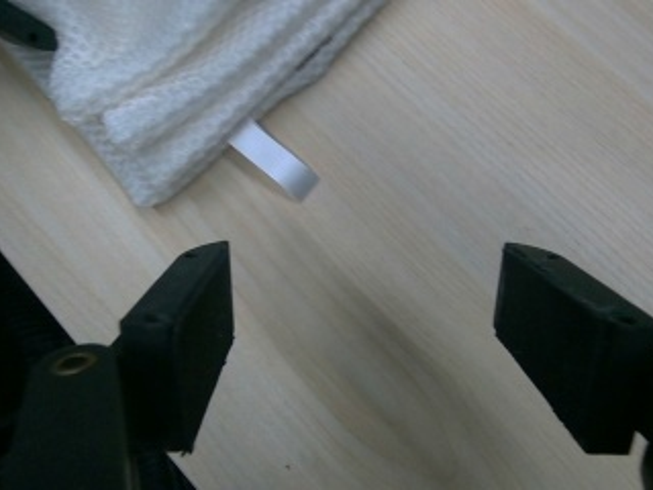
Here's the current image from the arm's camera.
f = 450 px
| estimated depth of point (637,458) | 13 centimetres. |
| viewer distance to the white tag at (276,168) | 15 centimetres. |
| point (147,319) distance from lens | 7 centimetres. |
